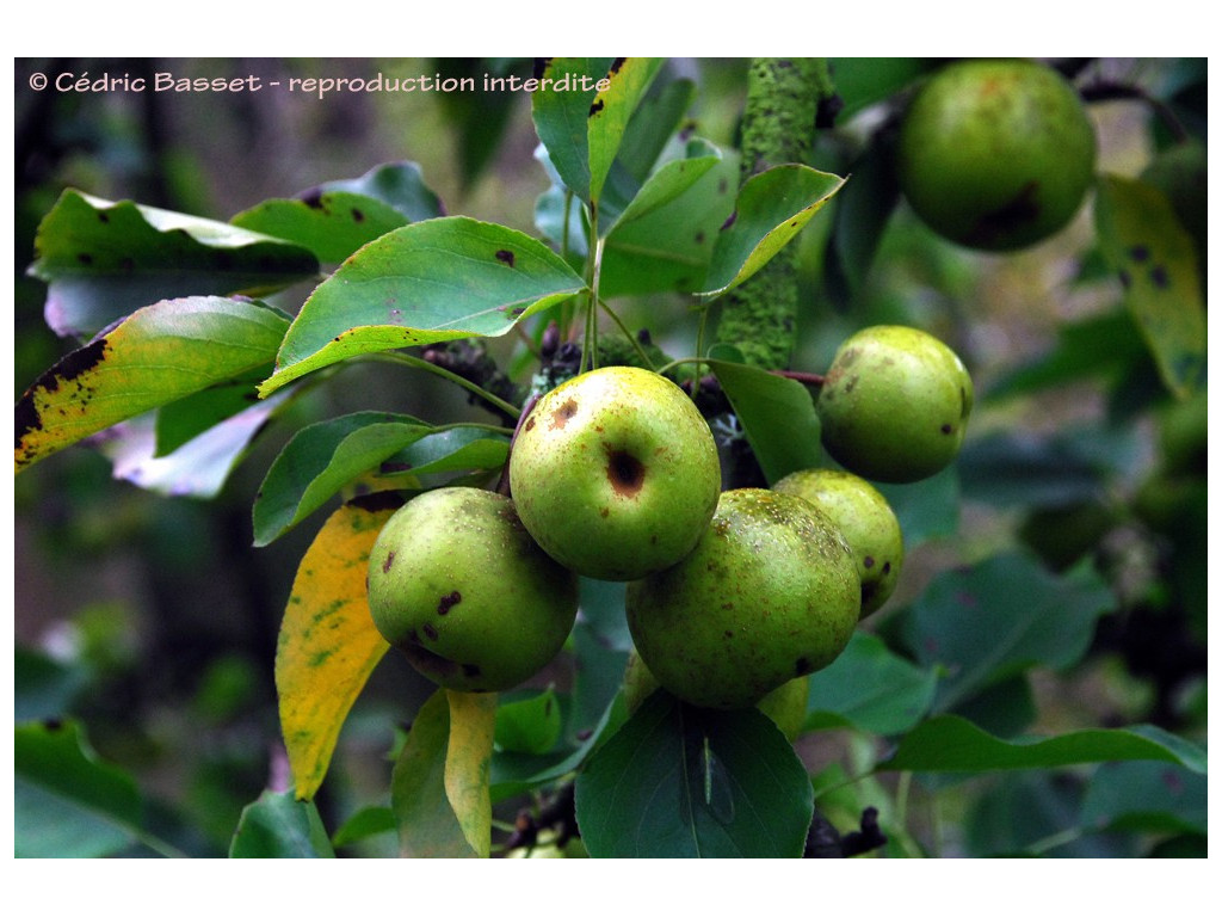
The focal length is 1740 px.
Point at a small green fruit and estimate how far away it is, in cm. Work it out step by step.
Location: (747, 603)
Edge pixels: (652, 671), (840, 535)
Span in pixels = sqrt((840 - 652)^2 + (671 - 535)^2) = 232 px
True span ≈ 4.0 cm
Depth = focal length * true span / span in pixels = 1740 * 4.0 / 232 = 30.0 cm
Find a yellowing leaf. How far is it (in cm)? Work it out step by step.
Location: (327, 639)
Edge pixels: (298, 798), (355, 504)
Span in pixels = sqrt((355 - 298)^2 + (798 - 504)^2) = 299 px
True span ≈ 5.6 cm
Depth = focal length * true span / span in pixels = 1740 * 5.6 / 299 = 32.6 cm
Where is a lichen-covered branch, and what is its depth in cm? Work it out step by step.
Location: (761, 151)
Edge pixels: (759, 365), (788, 57)
Span in pixels = sqrt((788 - 759)^2 + (365 - 57)^2) = 309 px
True span ≈ 6.8 cm
Depth = focal length * true span / span in pixels = 1740 * 6.8 / 309 = 38.3 cm
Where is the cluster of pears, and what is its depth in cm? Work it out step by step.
Location: (672, 531)
Edge pixels: (374, 610), (956, 449)
Span in pixels = sqrt((956 - 374)^2 + (610 - 449)^2) = 604 px
True span ≈ 10.2 cm
Depth = focal length * true span / span in pixels = 1740 * 10.2 / 604 = 29.4 cm
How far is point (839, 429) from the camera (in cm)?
33.3
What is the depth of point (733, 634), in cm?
29.3
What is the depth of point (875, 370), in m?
0.328
